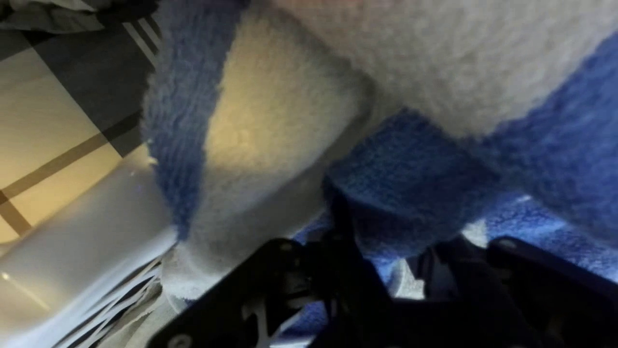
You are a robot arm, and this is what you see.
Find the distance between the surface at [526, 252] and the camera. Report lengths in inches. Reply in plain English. Close to 4.5 inches.
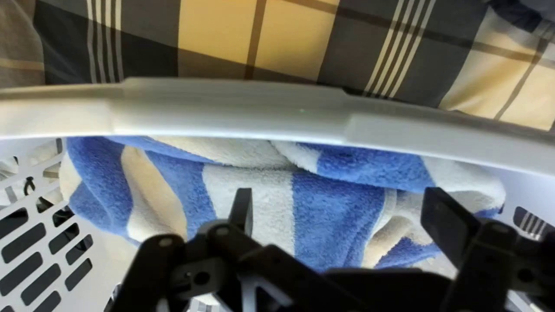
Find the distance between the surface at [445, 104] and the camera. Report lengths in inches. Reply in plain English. Close to 15.1 inches.
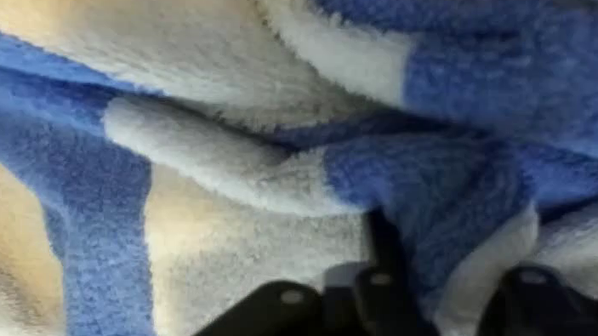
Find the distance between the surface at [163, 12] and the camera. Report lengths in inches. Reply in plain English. Close to 5.3 inches.
